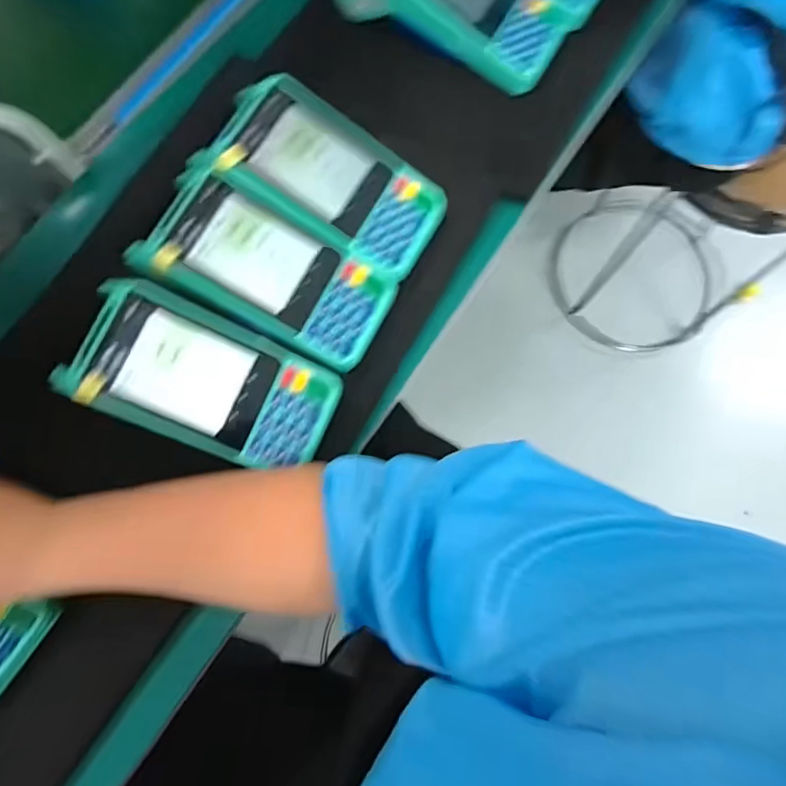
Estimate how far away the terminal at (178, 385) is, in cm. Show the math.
Edges: (89, 328), (320, 440)
True span ≈ 16.4 cm
Apparent span = √((320 − 89)² + (440 − 328)²) = 257 px
Focal length ≈ 550 px
Depth = focal length × true span ÷ apparent span = 550 × 16.4 ÷ 257 = 35.1 cm
